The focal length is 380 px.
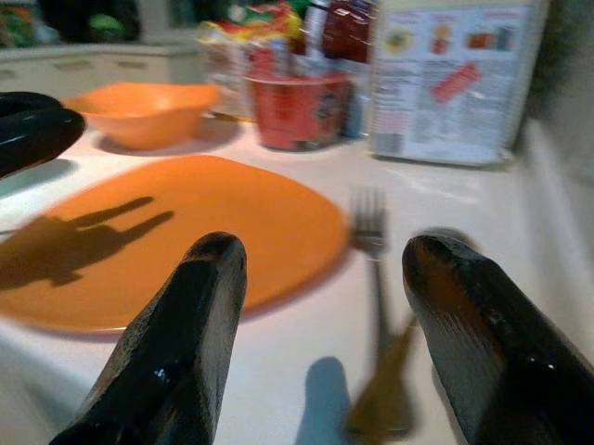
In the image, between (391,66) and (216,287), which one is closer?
(216,287)

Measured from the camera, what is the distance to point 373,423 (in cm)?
15.1

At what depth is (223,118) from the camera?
0.580 m

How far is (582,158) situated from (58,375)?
309 millimetres

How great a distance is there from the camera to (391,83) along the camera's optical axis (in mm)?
369

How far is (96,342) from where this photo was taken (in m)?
0.192

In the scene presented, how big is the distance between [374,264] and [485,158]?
0.201 metres

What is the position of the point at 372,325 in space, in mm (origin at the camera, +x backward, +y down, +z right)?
(-197, 56, 40)

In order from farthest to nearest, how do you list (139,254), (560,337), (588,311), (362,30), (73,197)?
(362,30), (73,197), (139,254), (588,311), (560,337)

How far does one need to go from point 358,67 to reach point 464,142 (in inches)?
6.44

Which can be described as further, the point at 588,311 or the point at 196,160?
the point at 196,160

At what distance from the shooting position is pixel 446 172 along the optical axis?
14.71 inches

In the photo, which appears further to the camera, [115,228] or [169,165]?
[169,165]

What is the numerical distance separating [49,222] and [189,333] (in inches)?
11.09

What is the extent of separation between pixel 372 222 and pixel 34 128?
0.221 meters

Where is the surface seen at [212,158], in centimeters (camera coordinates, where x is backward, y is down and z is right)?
(-37.7, -6.1, -8.4)

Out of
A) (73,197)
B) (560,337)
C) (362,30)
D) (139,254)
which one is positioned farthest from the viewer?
(362,30)

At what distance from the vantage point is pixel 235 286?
9.1 centimetres

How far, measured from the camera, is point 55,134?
0.203 m

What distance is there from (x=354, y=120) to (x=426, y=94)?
0.121m

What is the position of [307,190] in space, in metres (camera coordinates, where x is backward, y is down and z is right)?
(-0.316, -0.024, 0.010)

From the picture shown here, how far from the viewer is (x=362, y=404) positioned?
158 mm

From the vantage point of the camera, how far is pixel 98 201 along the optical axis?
0.317 metres
